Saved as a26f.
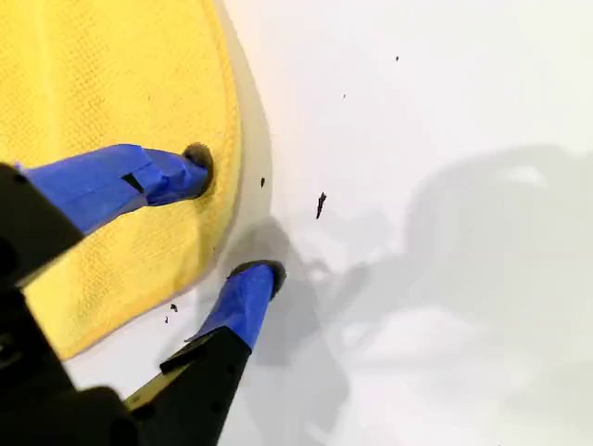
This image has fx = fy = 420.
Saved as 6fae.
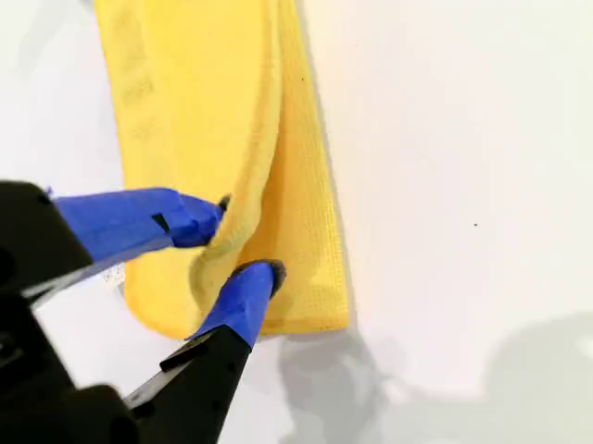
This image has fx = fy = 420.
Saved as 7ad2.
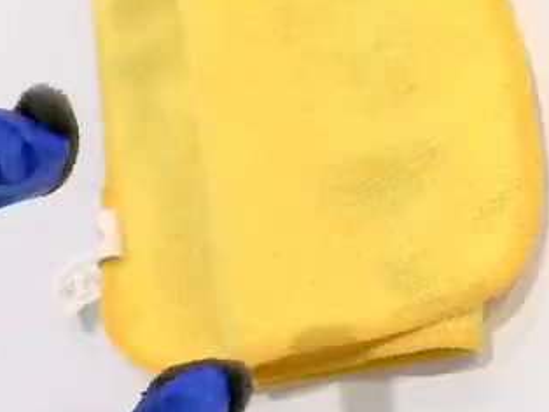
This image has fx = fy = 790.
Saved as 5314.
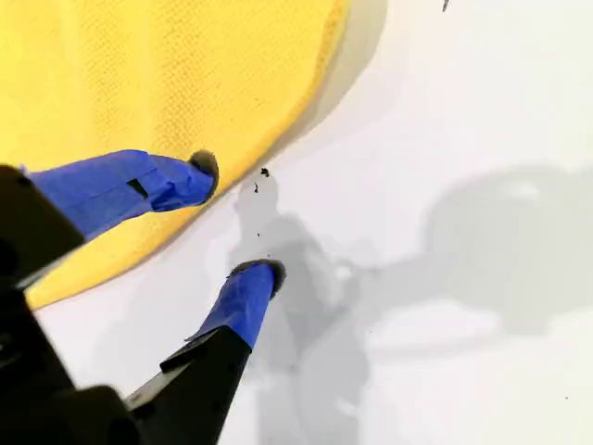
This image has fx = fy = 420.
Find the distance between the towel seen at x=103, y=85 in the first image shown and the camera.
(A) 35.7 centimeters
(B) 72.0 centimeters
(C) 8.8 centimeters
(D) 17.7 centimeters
D

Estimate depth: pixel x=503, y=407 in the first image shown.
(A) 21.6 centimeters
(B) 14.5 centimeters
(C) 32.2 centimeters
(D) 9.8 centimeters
B

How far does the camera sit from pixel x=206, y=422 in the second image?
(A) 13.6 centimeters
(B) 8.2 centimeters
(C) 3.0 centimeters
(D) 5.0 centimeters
B

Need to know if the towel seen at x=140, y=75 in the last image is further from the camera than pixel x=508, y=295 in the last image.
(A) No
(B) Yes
B

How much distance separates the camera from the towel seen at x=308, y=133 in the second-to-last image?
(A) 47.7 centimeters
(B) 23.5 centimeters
B

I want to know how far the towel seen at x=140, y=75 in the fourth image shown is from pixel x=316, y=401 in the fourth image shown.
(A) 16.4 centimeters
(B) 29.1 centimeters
A

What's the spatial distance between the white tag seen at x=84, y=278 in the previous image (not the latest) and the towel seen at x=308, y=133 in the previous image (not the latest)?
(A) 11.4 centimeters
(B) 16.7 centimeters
A

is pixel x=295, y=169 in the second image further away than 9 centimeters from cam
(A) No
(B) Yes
B

